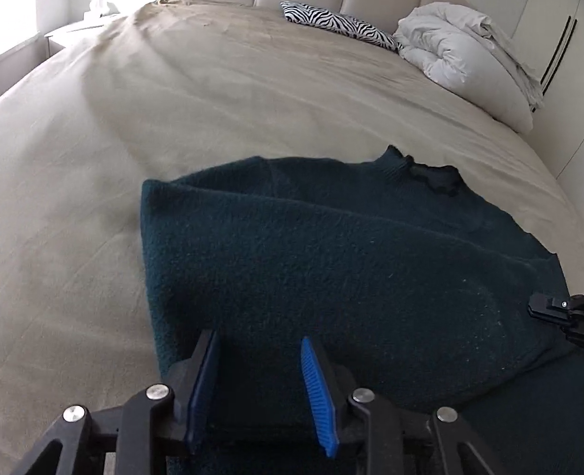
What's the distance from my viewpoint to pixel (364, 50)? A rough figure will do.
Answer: around 91 centimetres
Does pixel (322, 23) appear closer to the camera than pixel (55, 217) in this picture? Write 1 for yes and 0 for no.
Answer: 0
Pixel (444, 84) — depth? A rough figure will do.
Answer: around 88 centimetres
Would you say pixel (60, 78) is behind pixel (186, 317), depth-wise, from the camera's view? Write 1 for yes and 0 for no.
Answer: 1
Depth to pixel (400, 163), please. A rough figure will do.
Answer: around 26 centimetres
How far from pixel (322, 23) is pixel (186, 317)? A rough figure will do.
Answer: around 137 centimetres
